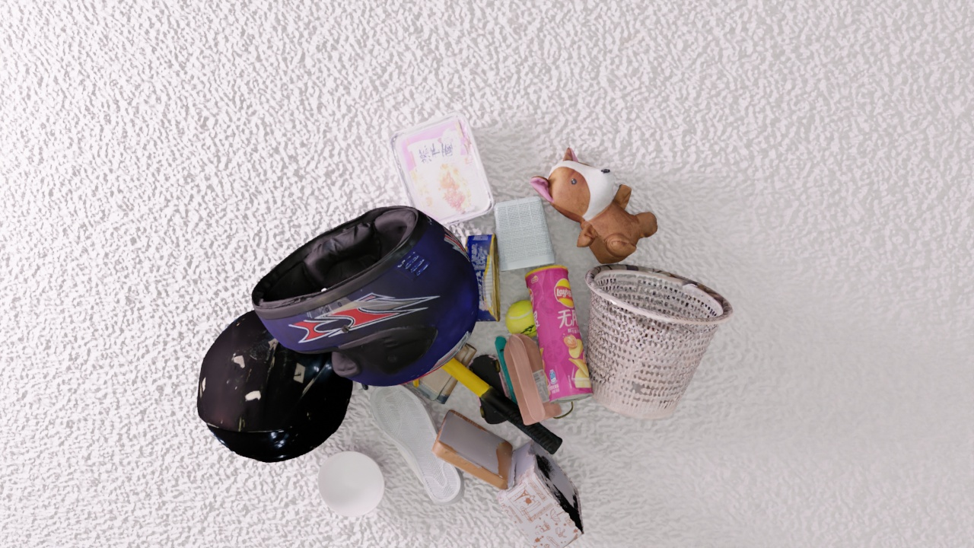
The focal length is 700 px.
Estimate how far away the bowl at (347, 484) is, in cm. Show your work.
Opposite edges: (317, 484), (385, 484)
Real size parallel to the image plane ≈ 11.8 cm
Apparent size = 385 - 317 = 68 px
Depth = focal length · real size / apparent size = 700 · 11.8 / 68 = 121.5 cm
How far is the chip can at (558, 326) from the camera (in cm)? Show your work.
Opposite edges: (545, 266), (571, 400)
Real size parallel to the image plane ≈ 21.6 cm
Apparent size = √((571 - 545)² + (400 - 266)²) = 136 px
Depth = focal length · real size / apparent size = 700 · 21.6 / 136 = 111.2 cm
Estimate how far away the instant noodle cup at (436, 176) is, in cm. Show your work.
Opposite edges: (425, 122), (459, 222)
Real size parallel to the image plane ≈ 17.5 cm
Apparent size = √((459 - 425)² + (222 - 122)²) = 106 px
Depth = focal length · real size / apparent size = 700 · 17.5 / 106 = 115.6 cm
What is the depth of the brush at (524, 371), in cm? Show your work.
Opposite edges: (513, 334), (545, 420)
Real size parallel to the image plane ≈ 14.7 cm
Apparent size = √((545 - 513)² + (420 - 334)²) = 92 px
Depth = focal length · real size / apparent size = 700 · 14.7 / 92 = 111.8 cm
